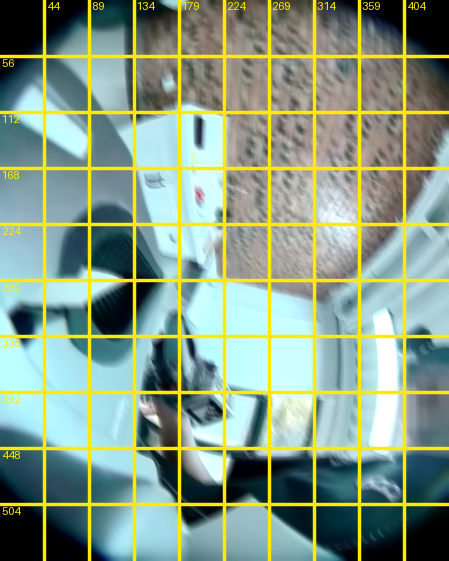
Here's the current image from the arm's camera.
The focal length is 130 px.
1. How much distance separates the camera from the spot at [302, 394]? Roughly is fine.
The spot at [302, 394] sits about 46 in away.
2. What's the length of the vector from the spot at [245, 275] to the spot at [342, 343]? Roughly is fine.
Roughly 69 in.
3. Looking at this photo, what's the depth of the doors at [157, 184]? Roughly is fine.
It's 24 in away.
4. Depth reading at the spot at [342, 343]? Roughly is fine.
It's 56 in away.
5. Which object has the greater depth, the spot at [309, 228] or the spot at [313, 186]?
The spot at [309, 228] lies farther out.
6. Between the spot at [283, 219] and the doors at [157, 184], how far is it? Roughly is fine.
That's roughly 40 in.
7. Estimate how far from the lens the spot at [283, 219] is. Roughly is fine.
Somewhere near 42 in.
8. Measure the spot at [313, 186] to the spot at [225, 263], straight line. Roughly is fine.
About 51 in.
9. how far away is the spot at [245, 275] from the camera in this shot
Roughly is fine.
Estimated at 74 in.
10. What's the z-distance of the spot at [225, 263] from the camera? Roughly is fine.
It's about 70 in away.
